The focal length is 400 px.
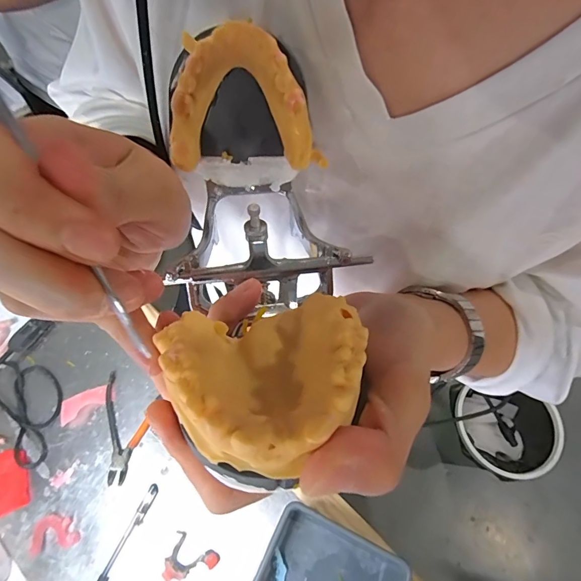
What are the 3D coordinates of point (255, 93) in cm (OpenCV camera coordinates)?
(-1.8, -9.8, 19.9)

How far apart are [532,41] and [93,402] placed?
62.3cm

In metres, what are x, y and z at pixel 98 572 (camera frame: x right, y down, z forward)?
(-0.232, 0.342, 0.483)

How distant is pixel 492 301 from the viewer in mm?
265

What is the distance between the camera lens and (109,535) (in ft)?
1.642

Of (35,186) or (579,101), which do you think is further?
(579,101)

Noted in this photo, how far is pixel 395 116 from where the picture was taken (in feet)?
0.647

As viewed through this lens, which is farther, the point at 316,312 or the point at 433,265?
the point at 433,265

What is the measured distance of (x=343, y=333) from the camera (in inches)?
5.29

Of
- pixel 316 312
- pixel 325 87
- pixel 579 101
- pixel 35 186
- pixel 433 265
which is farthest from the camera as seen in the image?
pixel 433 265

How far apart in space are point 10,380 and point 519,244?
67.1 cm

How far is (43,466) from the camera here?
53.8 centimetres

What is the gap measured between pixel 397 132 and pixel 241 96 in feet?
0.264

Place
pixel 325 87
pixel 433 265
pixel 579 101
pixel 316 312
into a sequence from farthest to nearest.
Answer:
pixel 433 265
pixel 325 87
pixel 579 101
pixel 316 312

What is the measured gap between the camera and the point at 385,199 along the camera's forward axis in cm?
21.8

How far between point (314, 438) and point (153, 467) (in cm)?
51.1

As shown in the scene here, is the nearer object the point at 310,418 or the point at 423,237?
the point at 310,418

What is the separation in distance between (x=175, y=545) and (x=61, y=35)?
110.0cm

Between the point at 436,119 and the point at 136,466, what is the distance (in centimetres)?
55.4

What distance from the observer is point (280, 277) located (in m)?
0.199

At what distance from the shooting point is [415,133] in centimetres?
19.8

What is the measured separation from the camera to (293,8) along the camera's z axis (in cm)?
18.9

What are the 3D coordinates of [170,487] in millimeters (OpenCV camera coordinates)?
(-160, 263, 533)
